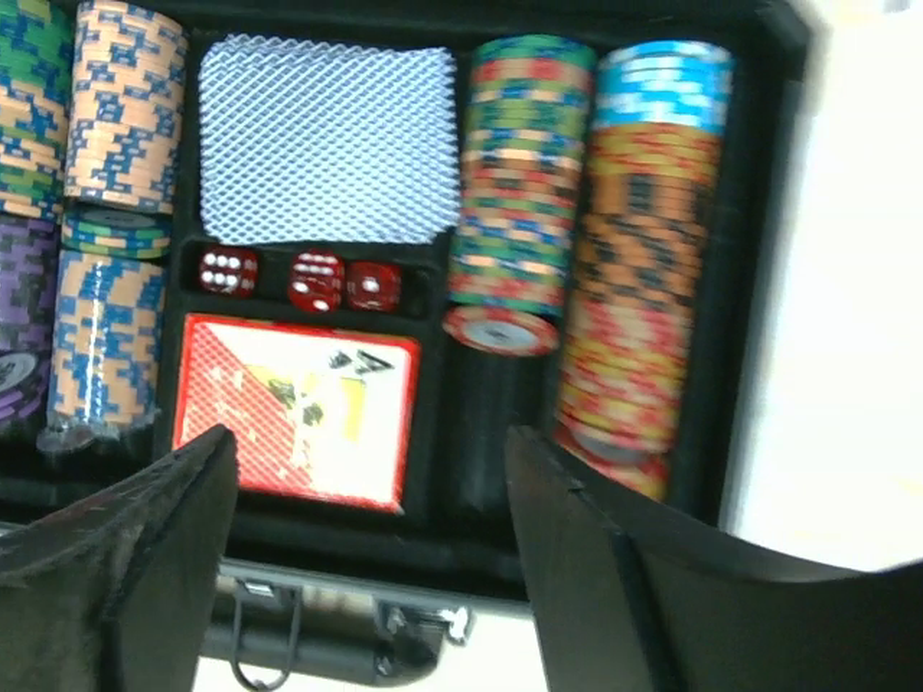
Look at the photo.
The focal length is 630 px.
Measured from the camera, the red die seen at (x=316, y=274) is twenty-four centimetres away.
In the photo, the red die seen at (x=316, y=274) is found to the left of the gripper.
